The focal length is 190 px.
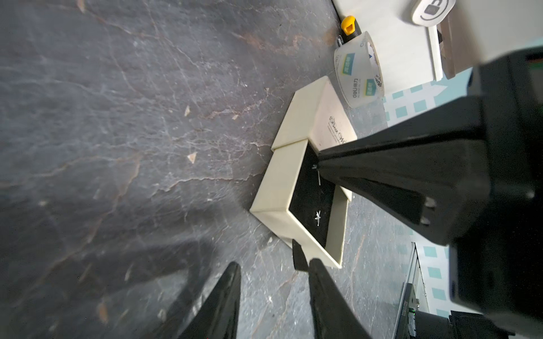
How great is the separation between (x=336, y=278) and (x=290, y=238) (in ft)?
0.34

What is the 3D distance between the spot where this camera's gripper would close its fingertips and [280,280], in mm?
50

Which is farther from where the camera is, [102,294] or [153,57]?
[153,57]

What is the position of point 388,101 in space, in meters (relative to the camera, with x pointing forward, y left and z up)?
(0.644, -0.388, 0.200)

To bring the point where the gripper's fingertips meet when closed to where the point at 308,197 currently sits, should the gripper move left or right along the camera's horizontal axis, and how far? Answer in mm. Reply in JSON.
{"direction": "right", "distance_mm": 25}

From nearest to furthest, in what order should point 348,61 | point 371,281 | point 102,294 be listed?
1. point 102,294
2. point 371,281
3. point 348,61

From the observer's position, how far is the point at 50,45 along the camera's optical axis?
69 millimetres

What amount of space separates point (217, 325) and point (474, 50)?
0.54 meters

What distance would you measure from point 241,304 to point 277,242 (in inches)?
1.71

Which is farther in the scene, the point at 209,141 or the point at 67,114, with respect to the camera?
the point at 209,141

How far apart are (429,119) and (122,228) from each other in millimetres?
146

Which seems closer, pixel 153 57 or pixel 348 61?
pixel 153 57

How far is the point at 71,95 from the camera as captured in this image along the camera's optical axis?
2.80 inches

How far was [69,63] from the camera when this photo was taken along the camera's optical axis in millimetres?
72

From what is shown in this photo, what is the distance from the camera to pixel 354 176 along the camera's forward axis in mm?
122

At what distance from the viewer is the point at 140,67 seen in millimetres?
91

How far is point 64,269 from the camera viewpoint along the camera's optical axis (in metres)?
0.06

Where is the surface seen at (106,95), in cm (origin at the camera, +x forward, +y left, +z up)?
(7.9, 7.0, 2.7)

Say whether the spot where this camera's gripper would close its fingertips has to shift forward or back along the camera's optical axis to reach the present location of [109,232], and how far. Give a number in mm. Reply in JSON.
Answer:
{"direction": "back", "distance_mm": 22}

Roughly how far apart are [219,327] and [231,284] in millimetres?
15

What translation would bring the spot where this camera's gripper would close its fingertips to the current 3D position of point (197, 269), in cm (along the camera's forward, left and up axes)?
(0.0, 3.8, 0.1)

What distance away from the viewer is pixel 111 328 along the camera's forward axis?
0.226ft

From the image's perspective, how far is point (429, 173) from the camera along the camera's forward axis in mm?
85

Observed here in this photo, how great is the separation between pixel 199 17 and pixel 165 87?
5.7 cm

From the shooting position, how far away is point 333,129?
161mm

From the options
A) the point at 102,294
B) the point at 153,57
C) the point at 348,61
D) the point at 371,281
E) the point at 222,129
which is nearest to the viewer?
the point at 102,294

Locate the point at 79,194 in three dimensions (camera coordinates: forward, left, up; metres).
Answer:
(0.068, 0.070, -0.010)
